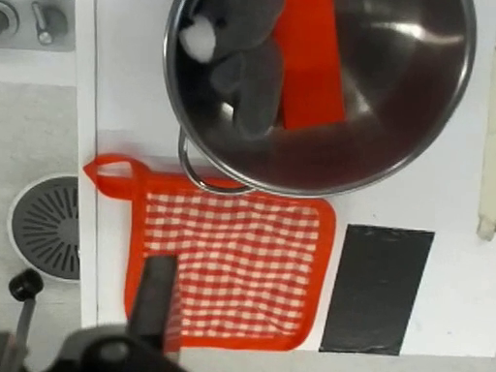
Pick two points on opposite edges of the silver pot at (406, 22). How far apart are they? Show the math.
True size ≈ 12.0 cm
Opposite edges: (164, 67), (475, 21)
Size in pixels = √((475 − 164)² + (67 − 21)²) = 314 px
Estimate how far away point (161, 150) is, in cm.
35.1
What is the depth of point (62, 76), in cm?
71.6
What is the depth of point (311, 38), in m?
0.30
